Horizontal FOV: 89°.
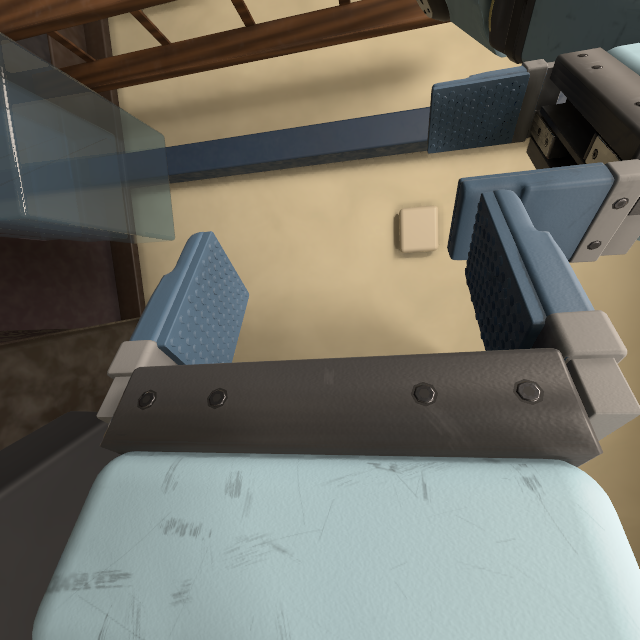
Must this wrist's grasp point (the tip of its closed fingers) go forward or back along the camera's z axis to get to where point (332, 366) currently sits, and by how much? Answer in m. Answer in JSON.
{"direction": "back", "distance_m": 0.059}

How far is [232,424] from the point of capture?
0.216ft

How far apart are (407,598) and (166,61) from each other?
1.73 m

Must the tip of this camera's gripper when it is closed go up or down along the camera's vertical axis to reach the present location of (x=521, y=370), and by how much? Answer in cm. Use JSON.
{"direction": "down", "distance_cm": 3.6}

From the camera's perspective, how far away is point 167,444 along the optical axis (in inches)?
2.61

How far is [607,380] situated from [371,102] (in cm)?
173.3

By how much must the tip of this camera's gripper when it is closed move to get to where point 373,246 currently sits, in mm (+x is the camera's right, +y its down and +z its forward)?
(249, -327, 1428)

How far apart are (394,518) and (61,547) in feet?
0.87

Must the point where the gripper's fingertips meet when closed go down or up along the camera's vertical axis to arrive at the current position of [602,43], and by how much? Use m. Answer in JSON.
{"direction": "up", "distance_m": 0.159}

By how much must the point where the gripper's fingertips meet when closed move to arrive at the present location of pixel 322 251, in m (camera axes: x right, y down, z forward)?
(0.003, -0.314, 1.478)

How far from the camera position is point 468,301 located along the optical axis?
1.51 m

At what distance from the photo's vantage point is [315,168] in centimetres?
155.6

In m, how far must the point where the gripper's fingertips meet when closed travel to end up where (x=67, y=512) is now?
0.25

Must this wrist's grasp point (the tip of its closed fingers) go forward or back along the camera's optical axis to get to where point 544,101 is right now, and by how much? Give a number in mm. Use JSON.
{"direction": "forward", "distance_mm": 65}

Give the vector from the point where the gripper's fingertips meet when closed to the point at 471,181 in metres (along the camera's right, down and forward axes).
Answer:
(0.051, -0.029, 0.001)

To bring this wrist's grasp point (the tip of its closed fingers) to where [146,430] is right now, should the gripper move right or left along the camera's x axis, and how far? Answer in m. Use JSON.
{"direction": "left", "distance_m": 0.046}

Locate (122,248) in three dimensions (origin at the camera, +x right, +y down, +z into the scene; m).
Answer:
(-1.078, -0.390, 1.764)

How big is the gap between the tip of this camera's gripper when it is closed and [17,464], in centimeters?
23.9

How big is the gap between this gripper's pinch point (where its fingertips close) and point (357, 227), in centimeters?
149.9

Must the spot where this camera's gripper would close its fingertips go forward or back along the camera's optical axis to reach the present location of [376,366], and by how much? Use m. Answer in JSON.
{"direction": "back", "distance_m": 0.062}
